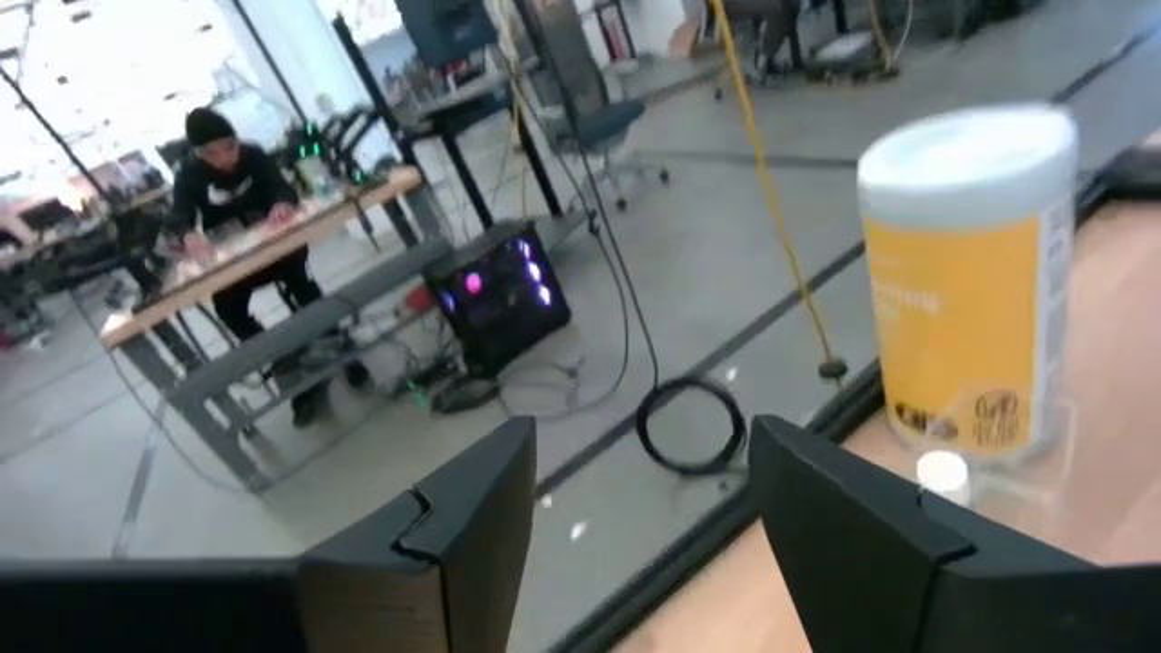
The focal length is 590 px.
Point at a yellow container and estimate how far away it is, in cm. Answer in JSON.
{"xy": [971, 292], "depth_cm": 32.6}
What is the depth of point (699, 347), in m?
2.115
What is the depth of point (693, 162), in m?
3.794
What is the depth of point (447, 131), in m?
2.870
